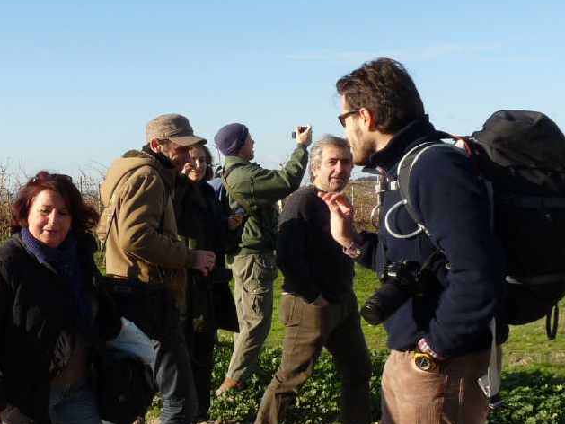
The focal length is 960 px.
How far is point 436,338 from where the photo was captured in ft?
10.0

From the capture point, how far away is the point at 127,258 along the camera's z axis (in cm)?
508

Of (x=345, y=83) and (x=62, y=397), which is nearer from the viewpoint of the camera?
(x=345, y=83)

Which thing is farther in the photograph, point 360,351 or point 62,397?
point 360,351

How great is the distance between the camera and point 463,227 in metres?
2.97

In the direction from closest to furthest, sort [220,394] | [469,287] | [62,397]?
[469,287] < [62,397] < [220,394]

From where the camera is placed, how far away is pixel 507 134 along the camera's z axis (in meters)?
3.18

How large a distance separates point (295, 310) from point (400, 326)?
99.1 inches

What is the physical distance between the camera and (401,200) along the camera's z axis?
3.22 m

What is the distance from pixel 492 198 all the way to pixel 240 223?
319 cm

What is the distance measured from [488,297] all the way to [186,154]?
9.20 ft

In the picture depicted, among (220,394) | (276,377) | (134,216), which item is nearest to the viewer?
(134,216)

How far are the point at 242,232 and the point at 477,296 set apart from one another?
155 inches

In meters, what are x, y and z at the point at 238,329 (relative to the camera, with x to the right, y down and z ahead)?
(-0.29, 0.77, 6.30)

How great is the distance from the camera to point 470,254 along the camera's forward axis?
296cm

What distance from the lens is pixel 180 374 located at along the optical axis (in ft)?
16.3

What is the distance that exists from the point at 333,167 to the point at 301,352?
1165 mm

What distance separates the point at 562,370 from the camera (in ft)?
29.4

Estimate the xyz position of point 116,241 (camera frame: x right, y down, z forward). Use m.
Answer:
(-0.88, 0.15, 5.05)

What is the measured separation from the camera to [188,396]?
501cm

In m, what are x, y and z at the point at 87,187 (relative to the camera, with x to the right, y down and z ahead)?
(-5.85, -0.74, 28.57)

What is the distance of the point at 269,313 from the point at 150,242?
2.15 m

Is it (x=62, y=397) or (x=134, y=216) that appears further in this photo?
(x=134, y=216)
